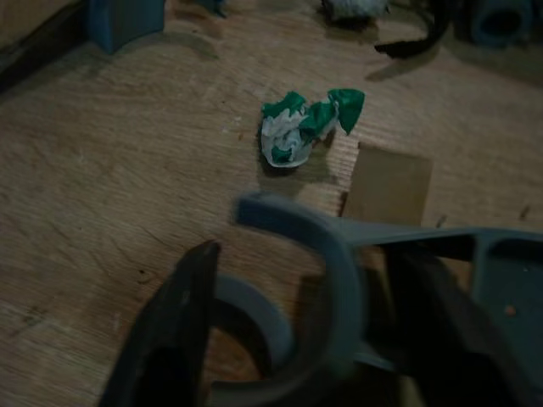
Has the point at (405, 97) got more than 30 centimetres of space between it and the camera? Nope
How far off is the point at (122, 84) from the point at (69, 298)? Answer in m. 0.115 metres
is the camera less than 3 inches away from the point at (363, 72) Nope
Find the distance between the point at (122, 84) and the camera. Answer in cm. 18.7 centimetres
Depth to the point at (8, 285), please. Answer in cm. 13.4 centimetres
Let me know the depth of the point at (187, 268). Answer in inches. 3.3 inches
